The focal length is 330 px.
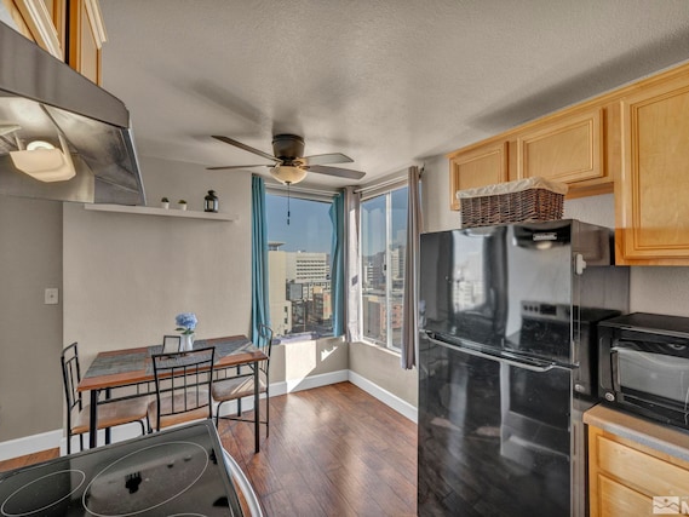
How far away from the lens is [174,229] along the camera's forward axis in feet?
10.2

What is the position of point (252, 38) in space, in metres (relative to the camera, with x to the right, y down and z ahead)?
(-0.39, -0.94, 1.38)

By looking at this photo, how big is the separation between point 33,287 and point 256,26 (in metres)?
2.77

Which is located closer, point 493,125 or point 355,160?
point 493,125

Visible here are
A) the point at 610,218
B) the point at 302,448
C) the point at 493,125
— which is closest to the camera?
the point at 610,218

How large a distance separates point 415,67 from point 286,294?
2.94 metres

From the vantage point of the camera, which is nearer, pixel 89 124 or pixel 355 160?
pixel 89 124

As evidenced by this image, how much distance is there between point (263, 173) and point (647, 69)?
300 centimetres

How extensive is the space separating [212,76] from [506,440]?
7.49 ft

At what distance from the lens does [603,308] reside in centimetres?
155

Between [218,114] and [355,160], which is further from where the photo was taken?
[355,160]

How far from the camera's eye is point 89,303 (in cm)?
272

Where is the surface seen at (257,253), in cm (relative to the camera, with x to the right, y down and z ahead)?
(-95, -5, 351)

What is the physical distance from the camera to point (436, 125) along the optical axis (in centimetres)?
228

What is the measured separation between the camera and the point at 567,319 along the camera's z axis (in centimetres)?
134

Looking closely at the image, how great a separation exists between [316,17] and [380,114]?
0.92 m

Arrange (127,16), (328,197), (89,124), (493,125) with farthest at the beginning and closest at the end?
(328,197) > (493,125) > (127,16) > (89,124)

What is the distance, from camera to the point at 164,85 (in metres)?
1.74

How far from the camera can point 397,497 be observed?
2162mm

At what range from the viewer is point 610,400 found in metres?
1.43

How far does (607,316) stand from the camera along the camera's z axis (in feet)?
5.20

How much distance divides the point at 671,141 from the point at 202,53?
206cm

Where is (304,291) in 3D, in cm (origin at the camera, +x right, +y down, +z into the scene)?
(-51, 41, 409)
